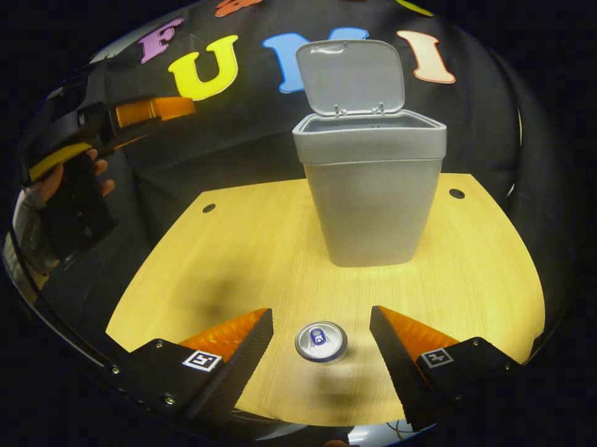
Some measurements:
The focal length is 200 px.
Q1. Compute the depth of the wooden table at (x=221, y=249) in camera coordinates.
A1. The wooden table at (x=221, y=249) has a depth from the camera of 19.8 inches.

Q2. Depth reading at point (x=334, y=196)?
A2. The scene depth at point (x=334, y=196) is 10.7 inches.

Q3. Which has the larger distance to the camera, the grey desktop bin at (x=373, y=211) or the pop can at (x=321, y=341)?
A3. Measured from the camera, the farther of the grey desktop bin at (x=373, y=211) and the pop can at (x=321, y=341) is the grey desktop bin.

